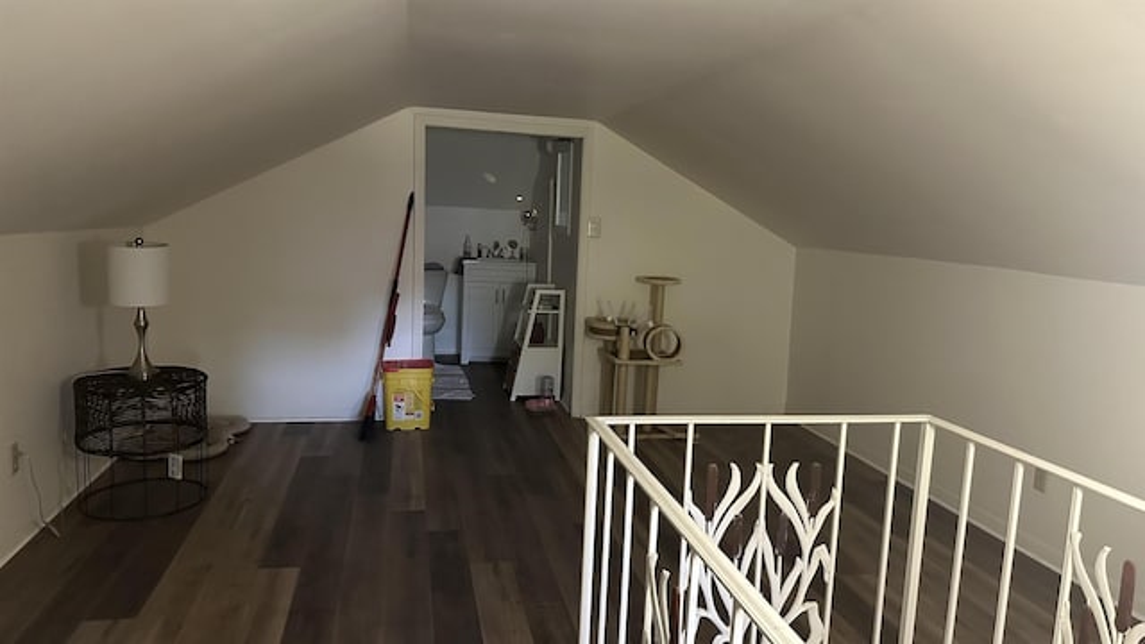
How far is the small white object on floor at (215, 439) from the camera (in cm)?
402.0
